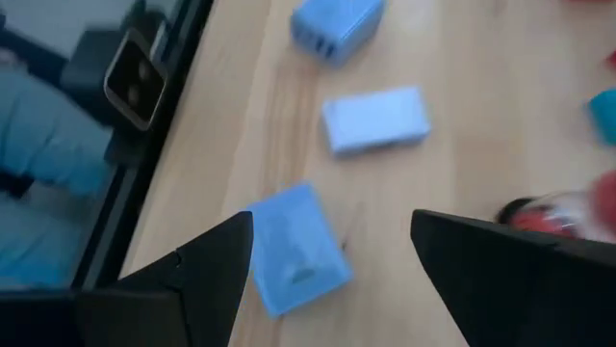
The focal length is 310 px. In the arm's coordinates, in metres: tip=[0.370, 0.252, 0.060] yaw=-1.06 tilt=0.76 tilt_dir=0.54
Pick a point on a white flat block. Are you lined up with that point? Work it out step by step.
White flat block: at (375, 120)
Spot straight below the gripper: (330, 248)
Offset right in the picture ≈ 0.031 m
Offset up in the picture ≈ 0.080 m
Picture right, in the arm's axes = (cos(yaw), sin(yaw)) = (cos(-1.06), sin(-1.06)) = (0.489, -0.872)
Picture up, in the arm's axes = (-sin(yaw), cos(yaw)) = (0.872, 0.489)
Move = offset right * picture right + offset up * picture up = 0.031 * (0.489, -0.872) + 0.080 * (0.872, 0.489) = (0.085, 0.012) m
Target = tip + move = (0.370, 0.252) + (0.085, 0.012) = (0.455, 0.264) m
Distance to move = sqrt(0.085^2 + 0.012^2) = 0.086 m
Lined up (within 0.02 m)? 0.086 >= 0.02, so no
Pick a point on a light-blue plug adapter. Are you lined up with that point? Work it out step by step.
Light-blue plug adapter: at (294, 250)
Spot straight below the gripper: (330, 248)
Offset right in the picture ≈ -0.018 m
Offset up in the picture ≈ -0.001 m
Picture right, in the arm's axes = (cos(yaw), sin(yaw)) = (cos(-1.06), sin(-1.06)) = (0.489, -0.872)
Picture up, in the arm's axes = (-sin(yaw), cos(yaw)) = (0.872, 0.489)
Move = offset right * picture right + offset up * picture up = -0.018 * (0.489, -0.872) + (-0.001) * (0.872, 0.489) = (-0.010, 0.015) m
Target = tip + move = (0.370, 0.252) + (-0.010, 0.015) = (0.360, 0.267) m
Distance to move = sqrt((-0.010)^2 + 0.015^2) = 0.018 m
Lined up (within 0.02 m)? 0.018 < 0.02, so yes
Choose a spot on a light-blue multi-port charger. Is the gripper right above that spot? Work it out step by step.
Light-blue multi-port charger: at (336, 24)
Spot straight below the gripper: (330, 248)
Offset right in the picture ≈ 0.008 m
Offset up in the picture ≈ 0.147 m
Picture right, in the arm's axes = (cos(yaw), sin(yaw)) = (cos(-1.06), sin(-1.06)) = (0.489, -0.872)
Picture up, in the arm's axes = (-sin(yaw), cos(yaw)) = (0.872, 0.489)
Move = offset right * picture right + offset up * picture up = 0.008 * (0.489, -0.872) + 0.147 * (0.872, 0.489) = (0.132, 0.065) m
Target = tip + move = (0.370, 0.252) + (0.132, 0.065) = (0.502, 0.317) m
Distance to move = sqrt(0.132^2 + 0.065^2) = 0.147 m
Lined up (within 0.02 m)? 0.147 >= 0.02, so no
